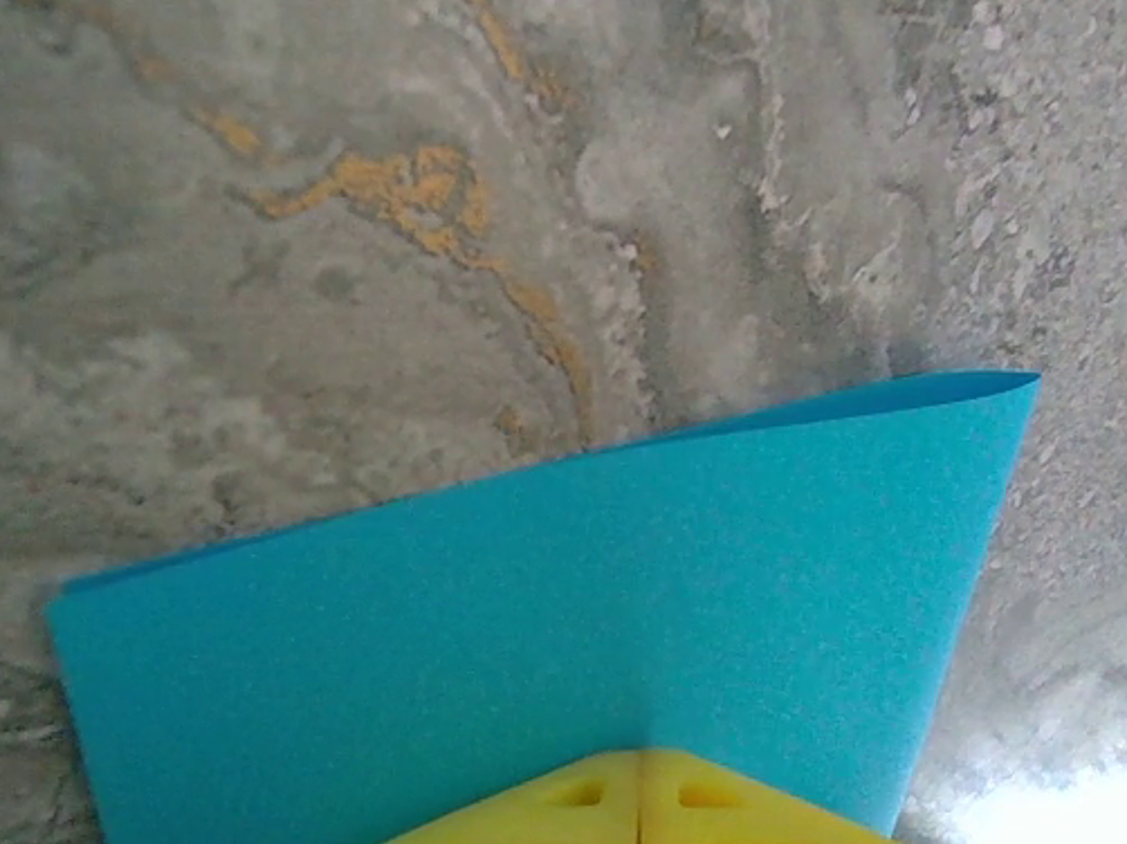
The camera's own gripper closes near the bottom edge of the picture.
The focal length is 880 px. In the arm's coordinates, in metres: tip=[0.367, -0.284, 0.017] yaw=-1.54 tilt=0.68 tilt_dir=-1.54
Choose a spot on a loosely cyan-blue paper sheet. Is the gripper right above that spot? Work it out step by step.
Loosely cyan-blue paper sheet: at (737, 593)
Going straight down, the gripper lands at: (625, 796)
Gap right in the image ~ 0.012 m
Gap up in the image ~ 0.023 m
Image right, in the arm's axes = (cos(yaw), sin(yaw)) = (cos(-1.54), sin(-1.54)) = (0.031, -1.000)
Image up, in the arm's axes = (-sin(yaw), cos(yaw)) = (1.000, 0.031)
Move = gap right * image right + gap up * image up = 0.012 * (0.031, -1.000) + 0.023 * (1.000, 0.031) = (0.023, -0.011) m
Target = tip + move = (0.367, -0.284) + (0.023, -0.011) = (0.390, -0.295) m
Distance to move = sqrt(0.023**2 + (-0.011)**2) = 0.025 m
Lined up (within 0.02 m)? 0.025 >= 0.02, so no
